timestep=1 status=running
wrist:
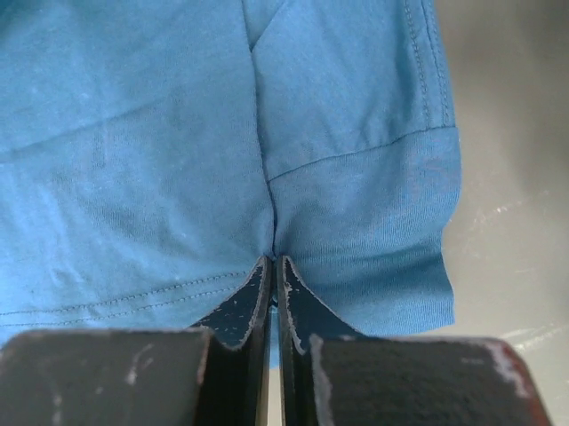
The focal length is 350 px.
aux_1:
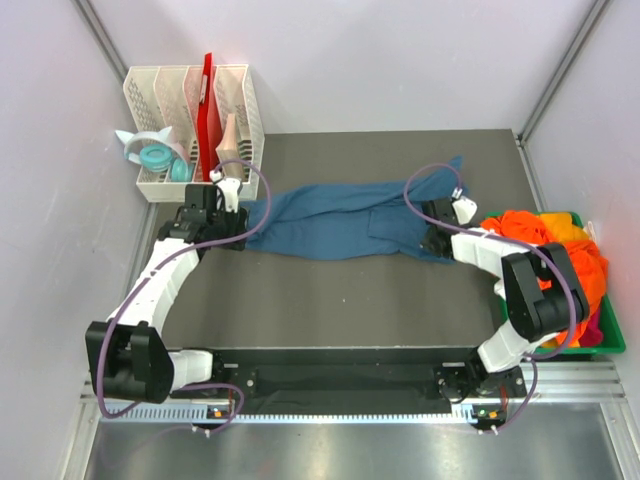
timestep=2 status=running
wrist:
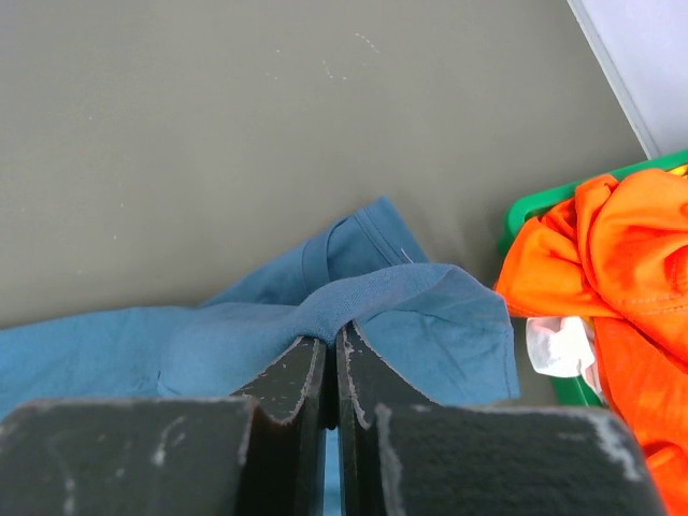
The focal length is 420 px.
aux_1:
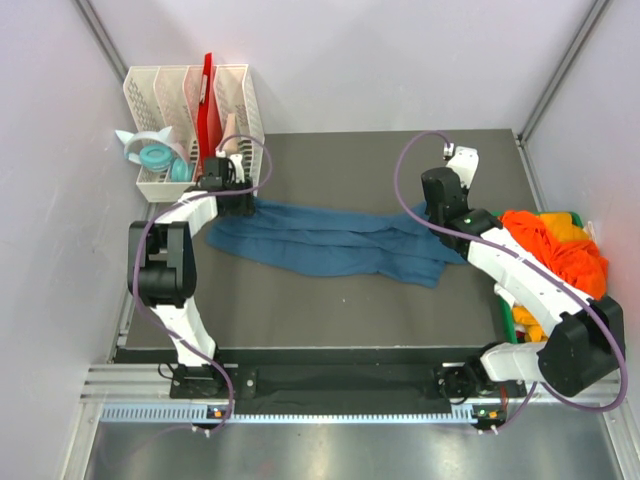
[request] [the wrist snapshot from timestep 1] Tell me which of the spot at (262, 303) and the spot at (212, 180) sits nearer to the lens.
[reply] The spot at (262, 303)
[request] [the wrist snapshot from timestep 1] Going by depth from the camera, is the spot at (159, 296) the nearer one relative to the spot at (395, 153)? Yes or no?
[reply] No
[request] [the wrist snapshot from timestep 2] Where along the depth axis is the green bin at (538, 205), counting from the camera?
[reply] About 29.9cm
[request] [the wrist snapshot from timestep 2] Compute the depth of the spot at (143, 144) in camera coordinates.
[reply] About 36.2cm
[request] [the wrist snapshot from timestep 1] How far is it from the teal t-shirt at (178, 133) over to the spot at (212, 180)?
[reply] About 2.5cm
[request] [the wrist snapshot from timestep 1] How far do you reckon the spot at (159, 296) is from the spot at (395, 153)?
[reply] About 12.1cm
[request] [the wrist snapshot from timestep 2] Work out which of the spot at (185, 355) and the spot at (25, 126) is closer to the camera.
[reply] The spot at (185, 355)
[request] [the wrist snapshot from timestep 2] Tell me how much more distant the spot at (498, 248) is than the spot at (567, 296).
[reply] About 8.7cm
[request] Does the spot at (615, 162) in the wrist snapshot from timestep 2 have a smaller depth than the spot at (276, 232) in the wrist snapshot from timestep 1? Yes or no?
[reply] No
